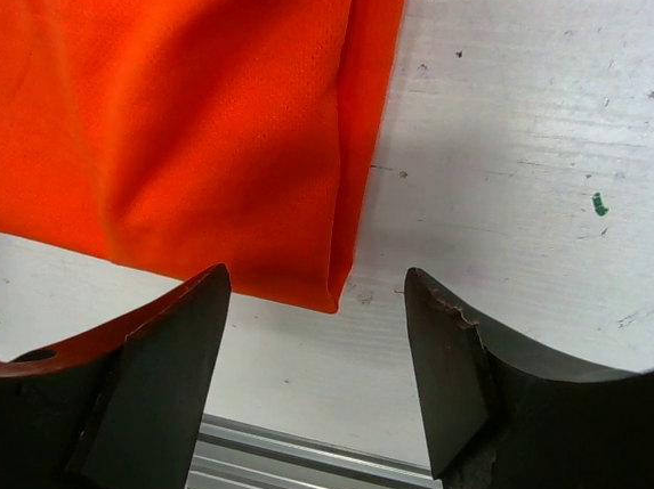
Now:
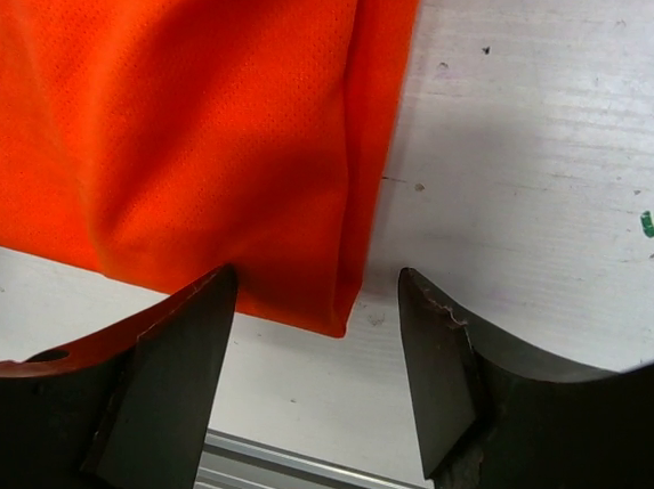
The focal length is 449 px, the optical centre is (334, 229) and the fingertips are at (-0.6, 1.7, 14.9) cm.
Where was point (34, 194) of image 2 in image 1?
[49, 184]
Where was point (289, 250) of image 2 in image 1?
[288, 231]
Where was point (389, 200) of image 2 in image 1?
[377, 186]
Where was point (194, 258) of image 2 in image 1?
[197, 241]
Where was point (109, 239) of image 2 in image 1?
[121, 224]
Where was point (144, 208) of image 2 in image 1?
[155, 193]
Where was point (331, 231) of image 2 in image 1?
[326, 213]
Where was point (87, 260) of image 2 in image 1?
[95, 247]
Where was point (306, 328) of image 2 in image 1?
[301, 306]
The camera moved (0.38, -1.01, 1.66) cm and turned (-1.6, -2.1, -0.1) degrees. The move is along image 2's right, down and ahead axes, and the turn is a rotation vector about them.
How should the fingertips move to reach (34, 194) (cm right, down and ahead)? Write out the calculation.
In image 1: (49, 184)
Lens distortion: small
With the camera's turn undone = (49, 184) rotated by (1.6, 2.1, 0.1) degrees = (71, 172)
Disparity in x = 71 − 34 = 37 px
Pixels from centre = 71 − 334 = -263 px
Depth = (focal length × move right − pixels from centre × move ahead) / disparity = (449 × 0.38 − (-263) × 1.66) / 37 = (170.62 − (-436.58)) / 37 = 607.2 / 37 = 16.4 cm
Right of the camera = (x − centre x) × depth / focal length = (34 − 334) × 16.4 / 449 = -11.0 cm
Down from the camera = (y − centre y) × depth / focal length = (194 − 229) × 16.4 / 449 = -1.3 cm
Offset = (right, down, depth) − fingertips = (-11.0, -1.3, 16.4) − (-0.6, 1.7, 14.9) = (-10.4, -3.0, 1.5) cm
Is that point where the fingertips would close? no
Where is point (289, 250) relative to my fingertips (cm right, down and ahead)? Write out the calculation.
In image 1: (288, 231)
Lens distortion: small
With the camera's turn undone = (288, 231) rotated by (1.6, 2.1, 0.1) degrees = (305, 218)
Disparity in y = 218 − 250 = -32 px
Pixels from centre = 218 − 229 = -11 px
Depth = (focal length × move down − pixels from centre × move ahead) / disparity = (449 × (-1.01) − (-11) × 1.66) / (-32) = (-453.49 − (-18.26)) / (-32) = -435.23 / (-32) = 13.6 cm
Right of the camera = (x − centre x) × depth / focal length = (289 − 334) × 13.6 / 449 = -1.4 cm
Down from the camera = (y − centre y) × depth / focal length = (250 − 229) × 13.6 / 449 = 0.6 cm
Offset = (right, down, depth) − fingertips = (-1.4, 0.6, 13.6) − (-0.6, 1.7, 14.9) = (-0.8, -1.1, -1.3) cm
Is that point where the fingertips would close? maybe
